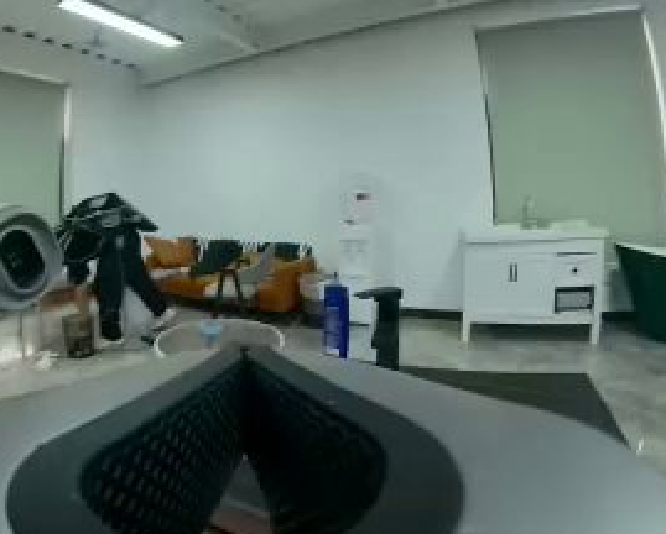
### Let me know the depth of pixel x=216, y=253. Tell me briefly.
Pixel x=216, y=253 is at a depth of 12.1 ft.

### Pick the nearer of pixel x=414, y=3 and pixel x=241, y=92. Tell me briefly.
The nearer to the camera, of pixel x=414, y=3 and pixel x=241, y=92, is pixel x=414, y=3.

### distance from camera to pixel x=407, y=248? Tell me briefly.
Pixel x=407, y=248 appears at a camera distance of 10.7 ft.

